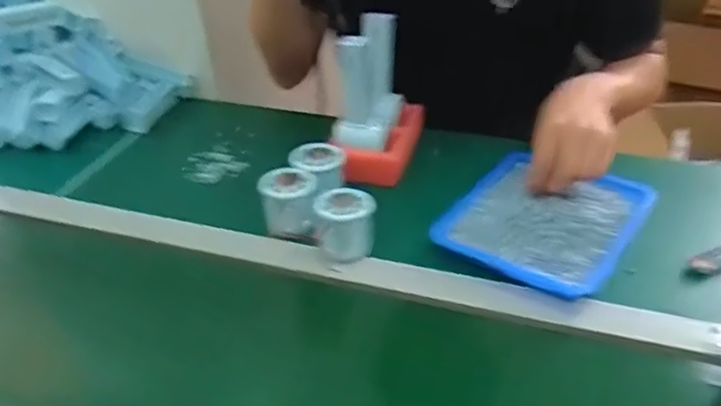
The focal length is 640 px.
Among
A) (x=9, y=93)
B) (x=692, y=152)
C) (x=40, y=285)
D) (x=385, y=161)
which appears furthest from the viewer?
(x=692, y=152)

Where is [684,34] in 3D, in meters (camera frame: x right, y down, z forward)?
(1.054, -0.537, 2.158)

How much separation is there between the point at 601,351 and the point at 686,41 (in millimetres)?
1544

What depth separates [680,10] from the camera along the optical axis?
2.431m

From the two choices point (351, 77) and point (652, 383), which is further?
point (652, 383)

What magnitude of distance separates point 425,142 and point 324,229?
0.282 metres

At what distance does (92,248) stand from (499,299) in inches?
37.62

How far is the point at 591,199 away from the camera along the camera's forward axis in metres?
0.712

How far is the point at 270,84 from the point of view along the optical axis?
3.365ft

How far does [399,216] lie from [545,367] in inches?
19.32

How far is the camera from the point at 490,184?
2.468 feet

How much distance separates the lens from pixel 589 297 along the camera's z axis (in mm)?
609

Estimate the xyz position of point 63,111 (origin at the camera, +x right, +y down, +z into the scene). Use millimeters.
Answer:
(-419, -127, 925)

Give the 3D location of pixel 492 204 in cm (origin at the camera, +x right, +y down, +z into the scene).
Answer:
(14.8, 0.3, 72.5)

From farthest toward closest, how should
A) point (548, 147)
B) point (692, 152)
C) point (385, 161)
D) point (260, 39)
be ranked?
point (692, 152)
point (260, 39)
point (385, 161)
point (548, 147)

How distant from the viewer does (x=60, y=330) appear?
53.56 inches

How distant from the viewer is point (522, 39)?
839mm

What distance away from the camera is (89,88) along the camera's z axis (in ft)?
3.092

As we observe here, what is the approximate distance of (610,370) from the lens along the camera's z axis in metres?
0.999

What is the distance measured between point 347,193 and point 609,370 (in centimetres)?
58.6

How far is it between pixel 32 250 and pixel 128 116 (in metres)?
0.498

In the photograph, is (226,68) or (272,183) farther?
(226,68)

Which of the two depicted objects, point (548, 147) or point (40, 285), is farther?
point (40, 285)
